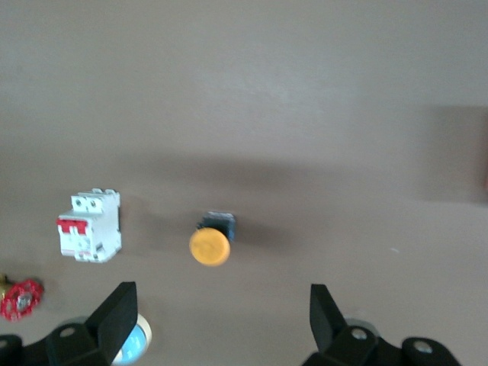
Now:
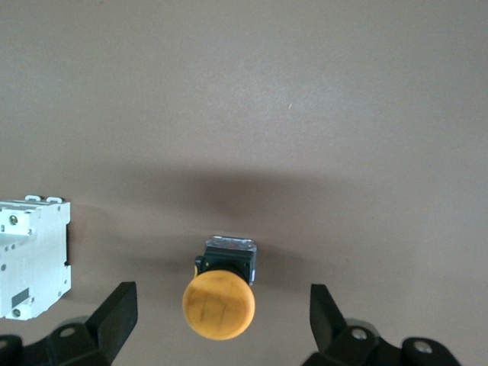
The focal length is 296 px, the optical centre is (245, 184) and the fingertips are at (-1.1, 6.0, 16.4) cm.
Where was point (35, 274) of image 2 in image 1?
[104, 235]
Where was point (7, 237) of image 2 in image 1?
[90, 213]
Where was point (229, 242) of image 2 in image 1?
[217, 215]
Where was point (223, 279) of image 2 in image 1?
[211, 232]
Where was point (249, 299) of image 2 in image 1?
[226, 243]
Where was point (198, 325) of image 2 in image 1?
[198, 256]
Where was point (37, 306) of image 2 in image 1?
[106, 254]
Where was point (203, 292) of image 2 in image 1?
[200, 239]
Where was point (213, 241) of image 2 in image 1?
[207, 214]
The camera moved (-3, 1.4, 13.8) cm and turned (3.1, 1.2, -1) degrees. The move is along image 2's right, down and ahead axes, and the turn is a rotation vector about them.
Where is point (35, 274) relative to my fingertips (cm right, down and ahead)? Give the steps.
Same point in image 1: (104, 235)
Lens distortion: small
Without the rotation = (104, 235) rotated by (-3.1, -1.2, 1) degrees = (94, 250)
Shift in x = 94 - 35 = 59 px
Pixels from centre = 94 - 245 = -151 px
Depth = (focal length * move right - pixels from centre * move ahead) / shift = (296 * (-3) - (-151) * 13.8) / 59 = (-888 - (-2083.8)) / 59 = 1195.8 / 59 = 20.3 cm
Right of the camera: about -14.7 cm
Down from the camera: about 6.3 cm
From the fingertips = (right, down, depth) - fingertips = (-14.7, 6.3, 20.3) - (-1.1, 6.0, 16.4) = (-13.6, 0.3, 3.9) cm
Would closing now pinch that exact spot? no
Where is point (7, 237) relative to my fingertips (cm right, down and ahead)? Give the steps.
Same point in image 1: (90, 213)
Lens distortion: small
Without the rotation = (90, 213) rotated by (-3.1, -1.2, 1) degrees = (80, 227)
Shift in x = 80 - 7 = 73 px
Pixels from centre = 80 - 245 = -165 px
Depth = (focal length * move right - pixels from centre * move ahead) / shift = (296 * (-3) - (-165) * 13.8) / 73 = (-888 - (-2277)) / 73 = 1389 / 73 = 19.0 cm
Right of the camera: about -15.5 cm
Down from the camera: about 3.5 cm
From the fingertips = (right, down, depth) - fingertips = (-15.5, 3.5, 19.0) - (-1.1, 6.0, 16.4) = (-14.4, -2.5, 2.6) cm
Would closing now pinch that exact spot? no
